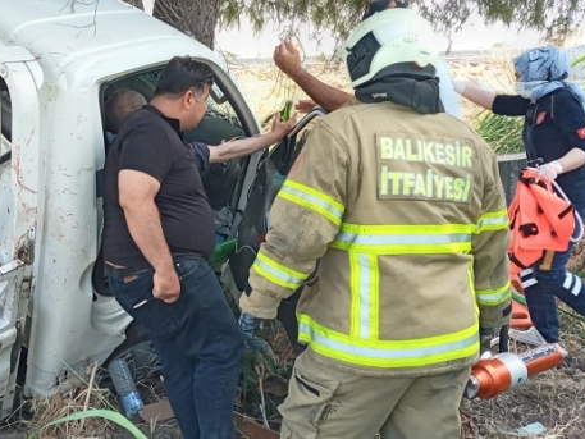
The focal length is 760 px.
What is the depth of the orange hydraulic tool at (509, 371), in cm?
264.1
